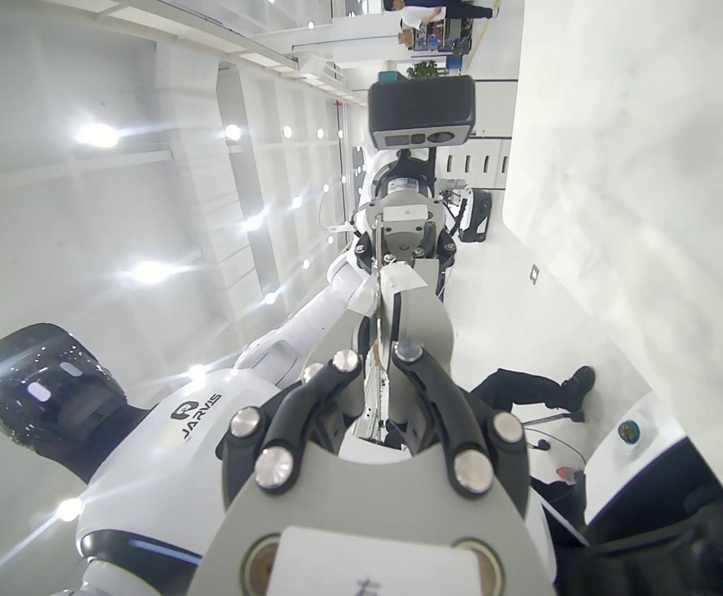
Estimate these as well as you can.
Input: Given the surface at column 601, row 244 and the surface at column 120, row 49, return the one closer to the camera.
Output: The surface at column 601, row 244
Input: depth from camera for the surface at column 77, row 258
I need it in cm. No need to be exact.
Output: Roughly 216 cm
Input: Compute the depth of the surface at column 647, row 102 in camera coordinates. I need it in cm. No need to be exact.
Output: Roughly 19 cm
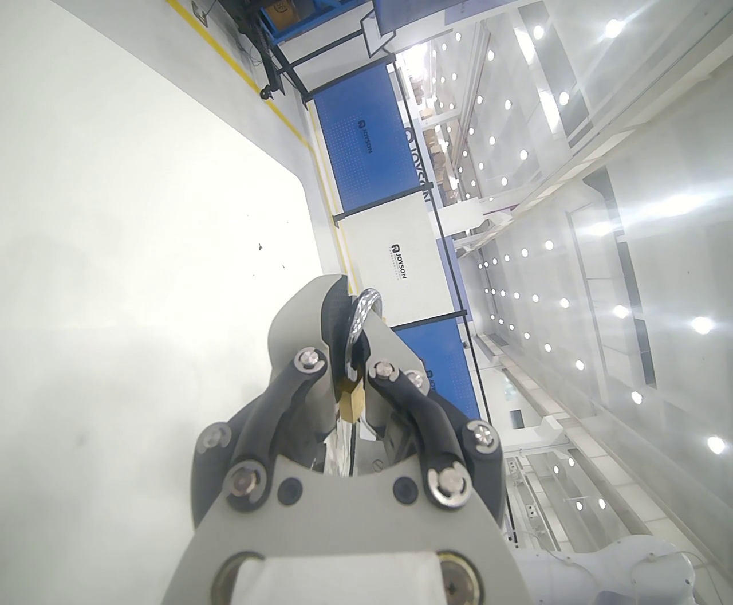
Input: Given the surface at column 247, row 91 and the silver shackle near column 361, row 319, return the one closer to the camera.
Output: The silver shackle near column 361, row 319
Input: depth from camera for the surface at column 239, row 363
I need it in cm. No need to be exact.
Output: Roughly 34 cm
Input: Compute the depth of the surface at column 185, row 302 in camera coordinates. I need it in cm. No need to be exact.
Output: Roughly 28 cm
